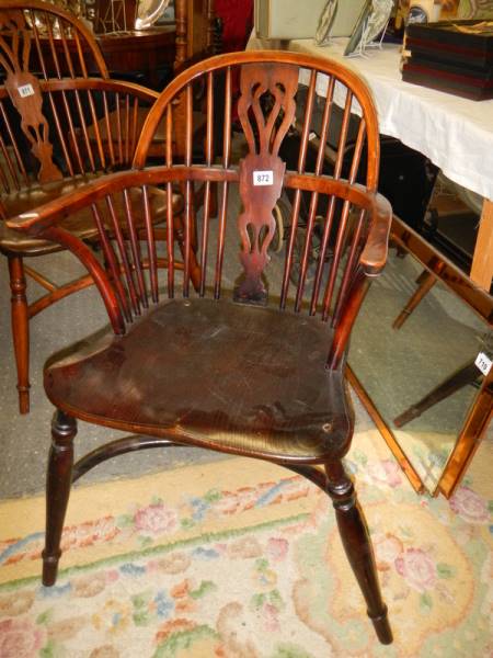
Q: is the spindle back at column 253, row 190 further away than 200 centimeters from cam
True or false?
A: False
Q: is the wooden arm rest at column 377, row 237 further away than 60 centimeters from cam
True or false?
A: True
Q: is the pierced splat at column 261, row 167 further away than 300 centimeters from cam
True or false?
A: False
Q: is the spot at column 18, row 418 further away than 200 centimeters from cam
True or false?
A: False
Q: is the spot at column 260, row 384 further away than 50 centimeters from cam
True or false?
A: True
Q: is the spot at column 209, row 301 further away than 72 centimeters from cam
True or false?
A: True
